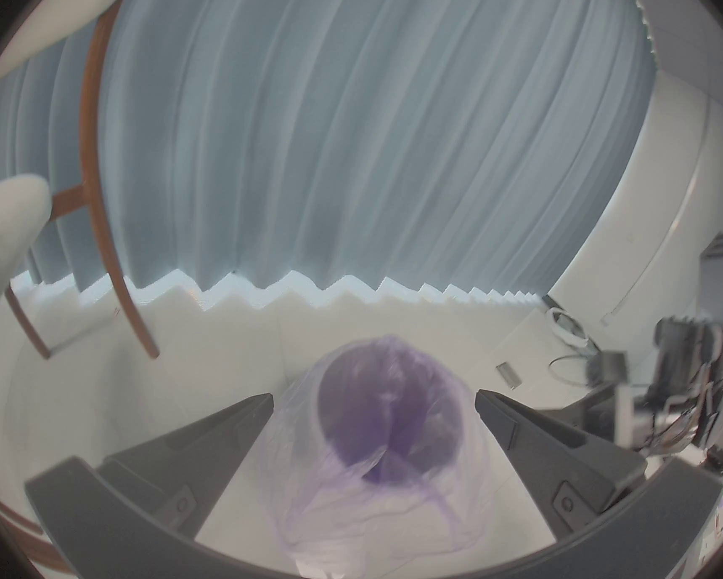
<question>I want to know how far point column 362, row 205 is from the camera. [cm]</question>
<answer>63.3cm</answer>
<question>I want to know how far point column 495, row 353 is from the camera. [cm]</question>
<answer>83.1cm</answer>
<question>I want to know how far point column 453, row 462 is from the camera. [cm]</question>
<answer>20.2cm</answer>
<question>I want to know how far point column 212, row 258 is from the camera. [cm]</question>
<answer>52.2cm</answer>
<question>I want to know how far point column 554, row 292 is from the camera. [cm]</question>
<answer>156.6cm</answer>
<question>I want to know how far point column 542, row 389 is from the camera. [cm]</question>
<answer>73.9cm</answer>
